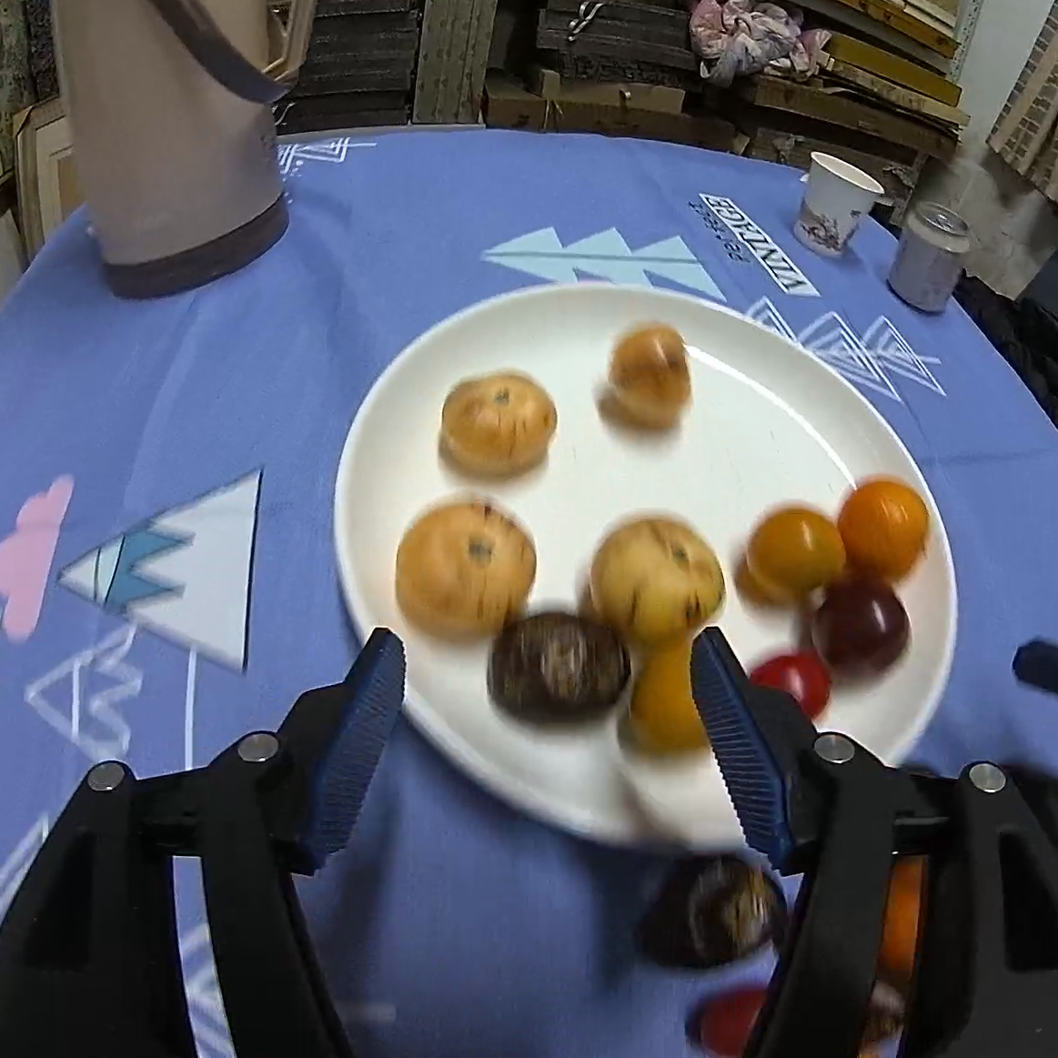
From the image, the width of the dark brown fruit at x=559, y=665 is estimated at 4.4 centimeters.
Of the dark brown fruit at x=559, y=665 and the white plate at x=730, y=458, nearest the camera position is the dark brown fruit.
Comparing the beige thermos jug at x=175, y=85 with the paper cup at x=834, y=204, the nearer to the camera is the beige thermos jug.
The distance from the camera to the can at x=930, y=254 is 36.6 centimeters.
